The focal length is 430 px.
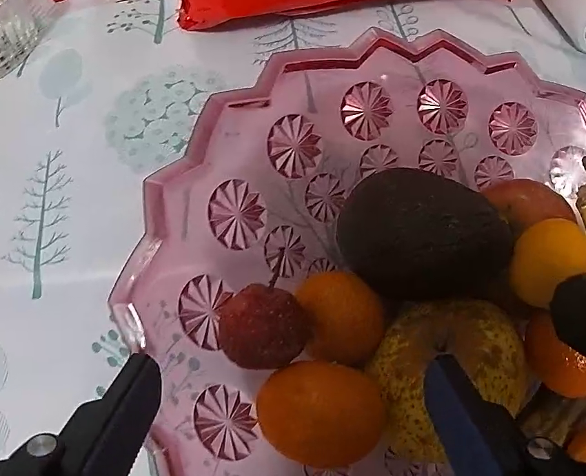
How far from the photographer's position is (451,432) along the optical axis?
3.57 inches

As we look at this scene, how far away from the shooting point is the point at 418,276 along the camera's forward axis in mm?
156

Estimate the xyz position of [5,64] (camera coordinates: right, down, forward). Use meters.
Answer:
(-0.228, -0.141, 0.260)

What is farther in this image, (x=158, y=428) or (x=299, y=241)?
(x=299, y=241)

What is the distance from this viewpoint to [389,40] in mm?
187

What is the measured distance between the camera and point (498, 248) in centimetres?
14.6

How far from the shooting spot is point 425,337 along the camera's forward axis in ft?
0.498

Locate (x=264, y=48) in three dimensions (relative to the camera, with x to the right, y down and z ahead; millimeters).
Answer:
(-20, -132, 275)

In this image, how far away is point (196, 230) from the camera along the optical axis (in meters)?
0.160

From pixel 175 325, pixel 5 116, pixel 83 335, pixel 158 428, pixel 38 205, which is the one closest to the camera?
pixel 158 428

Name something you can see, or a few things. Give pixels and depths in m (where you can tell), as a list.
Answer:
- pink glass plate [221, 109]
- speckled pear [485, 347]: 0.139 m
- top orange [552, 260]: 0.129 m
- red lychee [263, 329]: 0.143 m
- dark avocado [421, 233]: 0.151 m

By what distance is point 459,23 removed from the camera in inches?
11.91

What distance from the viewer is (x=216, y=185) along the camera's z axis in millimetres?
169

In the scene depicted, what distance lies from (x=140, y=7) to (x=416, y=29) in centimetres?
22.2

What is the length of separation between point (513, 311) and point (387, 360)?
55 mm

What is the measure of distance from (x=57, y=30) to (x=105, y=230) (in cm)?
20.6

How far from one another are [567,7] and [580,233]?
295mm

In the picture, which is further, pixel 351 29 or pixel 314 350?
pixel 351 29
